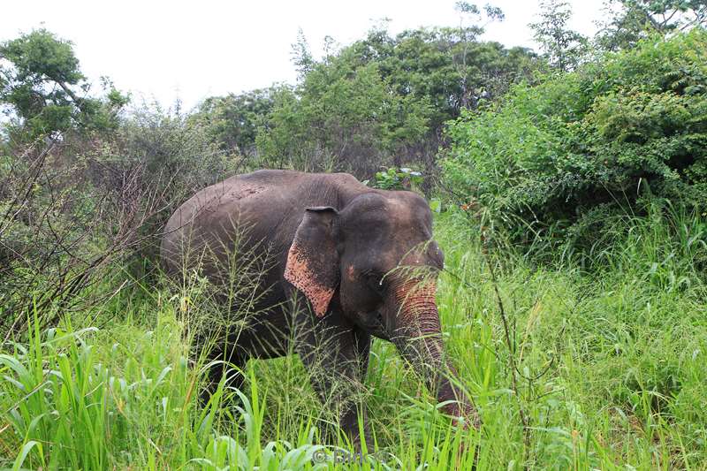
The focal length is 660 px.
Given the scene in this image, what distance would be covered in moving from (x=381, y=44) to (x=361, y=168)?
22516 mm

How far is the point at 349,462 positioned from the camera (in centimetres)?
251

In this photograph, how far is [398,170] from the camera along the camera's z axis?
15.0m

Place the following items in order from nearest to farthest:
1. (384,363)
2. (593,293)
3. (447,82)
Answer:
(384,363), (593,293), (447,82)

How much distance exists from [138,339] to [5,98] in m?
17.9

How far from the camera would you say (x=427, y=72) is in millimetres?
32250

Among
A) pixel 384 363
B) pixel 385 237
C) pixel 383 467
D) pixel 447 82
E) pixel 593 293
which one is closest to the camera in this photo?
pixel 383 467

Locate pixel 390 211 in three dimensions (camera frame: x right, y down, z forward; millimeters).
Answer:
(199, -130, 3562)

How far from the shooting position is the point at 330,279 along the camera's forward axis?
3.62 metres

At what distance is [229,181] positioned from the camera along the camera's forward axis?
4969 millimetres

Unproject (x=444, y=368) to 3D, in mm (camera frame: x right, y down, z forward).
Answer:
(404, 592, 2926)

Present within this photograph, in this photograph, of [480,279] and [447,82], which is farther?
[447,82]

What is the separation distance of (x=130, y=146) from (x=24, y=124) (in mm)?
6227

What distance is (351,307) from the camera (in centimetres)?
356

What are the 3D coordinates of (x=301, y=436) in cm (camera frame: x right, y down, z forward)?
(-21, 83, 269)

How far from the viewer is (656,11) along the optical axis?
982 inches

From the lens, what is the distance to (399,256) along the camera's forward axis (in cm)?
343

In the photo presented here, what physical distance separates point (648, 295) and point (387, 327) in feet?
9.34

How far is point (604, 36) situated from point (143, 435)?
18.0 meters

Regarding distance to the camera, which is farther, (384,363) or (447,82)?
(447,82)

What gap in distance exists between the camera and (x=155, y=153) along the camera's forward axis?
8.48m

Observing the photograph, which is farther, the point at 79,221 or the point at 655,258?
the point at 655,258

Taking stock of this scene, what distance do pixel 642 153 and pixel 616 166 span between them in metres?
0.29
